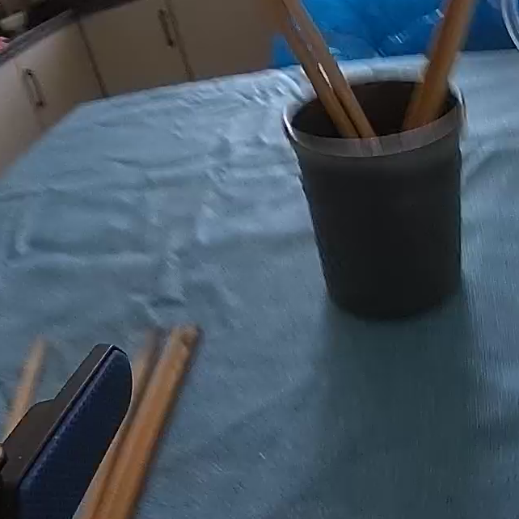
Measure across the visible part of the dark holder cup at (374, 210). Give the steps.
Real size ~ 11.8 cm
Opposite edges: (374, 80), (374, 318)
Size in pixels = 318 - 80 = 238 px
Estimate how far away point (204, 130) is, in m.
0.470
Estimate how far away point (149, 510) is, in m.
0.173
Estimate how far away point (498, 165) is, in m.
0.340
